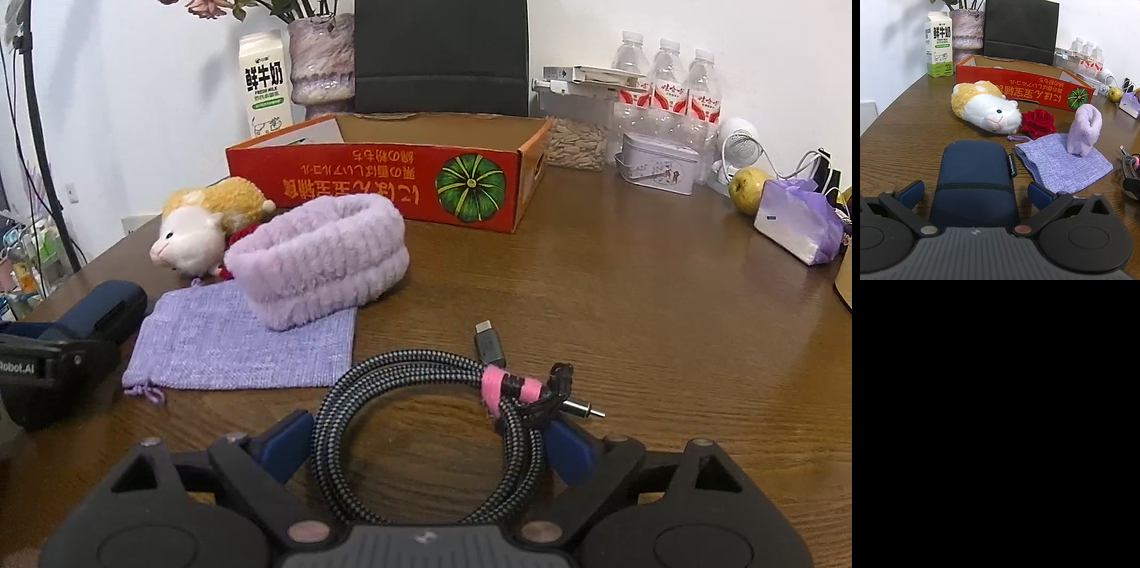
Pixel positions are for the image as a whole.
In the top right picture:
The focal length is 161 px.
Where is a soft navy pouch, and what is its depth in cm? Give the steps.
Location: (974, 185)
Opposite edges: (936, 183), (1013, 183)
Span in pixels = 1013 − 936 = 77 px
True span ≈ 6.8 cm
Distance = focal length × true span / span in pixels = 161 × 6.8 / 77 = 14.2 cm
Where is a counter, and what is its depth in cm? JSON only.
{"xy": [895, 137], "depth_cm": 22.2}
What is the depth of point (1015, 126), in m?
0.22
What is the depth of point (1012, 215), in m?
0.11
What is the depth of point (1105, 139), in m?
0.25
